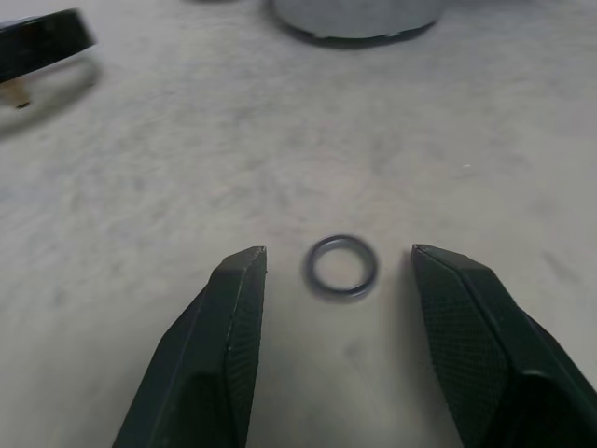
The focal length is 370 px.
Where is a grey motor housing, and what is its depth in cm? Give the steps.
Pixel: (349, 19)
Edges: (282, 19), (437, 19)
Size in the image = 437 - 282 = 155 px
Actual size ≈ 7.3 cm
Distance from the camera = focal length × actual size / size in the image = 370 × 7.3 / 155 = 17.4 cm
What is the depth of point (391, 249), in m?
0.101
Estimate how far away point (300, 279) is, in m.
0.097
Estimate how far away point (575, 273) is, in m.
0.090
